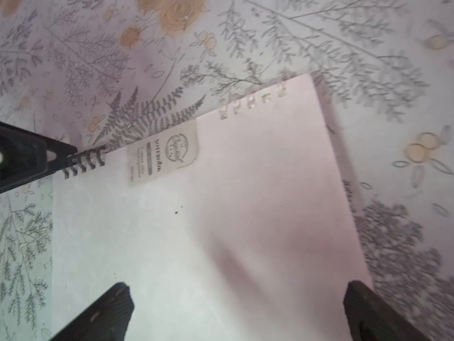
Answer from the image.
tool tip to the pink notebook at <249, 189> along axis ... 5.8cm.
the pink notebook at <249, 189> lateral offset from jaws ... Right 0.7cm.
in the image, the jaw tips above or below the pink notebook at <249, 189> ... Below.
